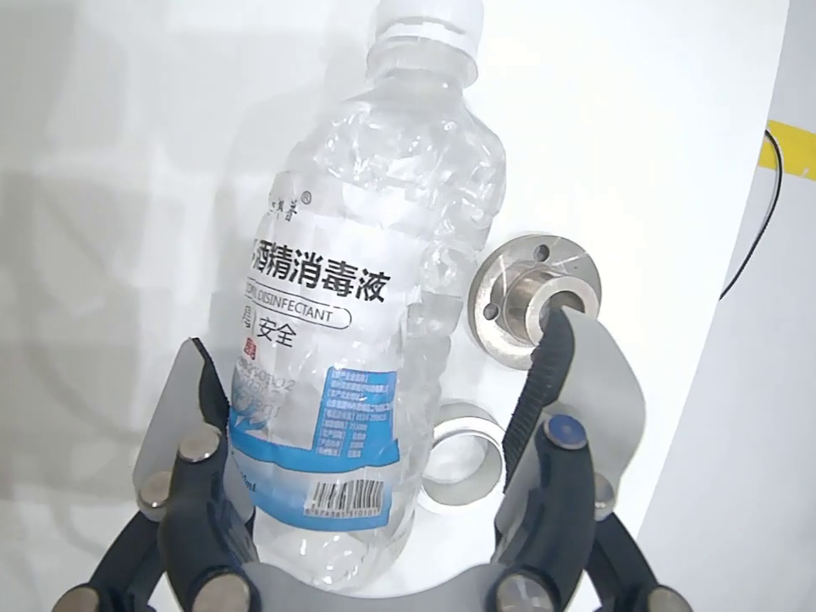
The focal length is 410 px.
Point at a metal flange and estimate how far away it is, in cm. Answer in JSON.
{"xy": [532, 297], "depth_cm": 15.6}
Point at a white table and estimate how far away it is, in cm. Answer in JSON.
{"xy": [75, 199], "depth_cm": 13.6}
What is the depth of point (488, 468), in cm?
18.7
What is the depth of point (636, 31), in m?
0.15
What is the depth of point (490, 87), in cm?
14.9
